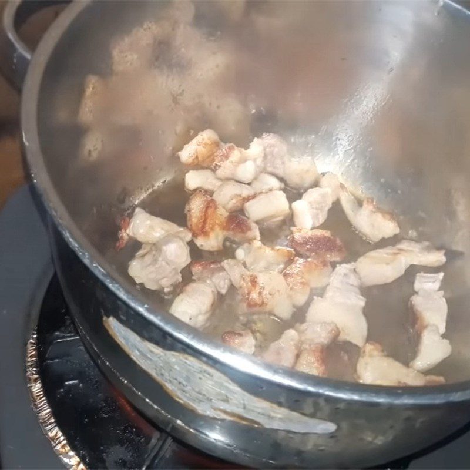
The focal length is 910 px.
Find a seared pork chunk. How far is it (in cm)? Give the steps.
Pixel: (396, 261)
Opposite edges: (357, 271), (443, 250)
Apparent size = sqrt((443 - 357)^2 + (271 - 250)^2) = 89 px
Physical size ≈ 4.9 cm
Depth = focal length * physical size / apparent size = 910 * 4.9 / 89 = 50.1 cm
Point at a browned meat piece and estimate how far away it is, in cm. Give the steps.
Pixel: (388, 369)
Opposite edges: (358, 360), (442, 382)
Apparent size = sqrt((442 - 358)^2 + (382 - 360)^2) = 87 px
Physical size ≈ 4.3 cm
Depth = focal length * physical size / apparent size = 910 * 4.3 / 87 = 45.0 cm
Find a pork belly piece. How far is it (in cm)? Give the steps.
Pixel: (429, 322)
Opposite edges: (429, 274), (430, 368)
Apparent size = sqrt((430 - 429)^2 + (368 - 274)^2) = 94 px
Physical size ≈ 5.1 cm
Depth = focal length * physical size / apparent size = 910 * 5.1 / 94 = 49.4 cm
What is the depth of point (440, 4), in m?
0.484
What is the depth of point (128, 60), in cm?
48.7
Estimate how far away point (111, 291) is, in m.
0.340
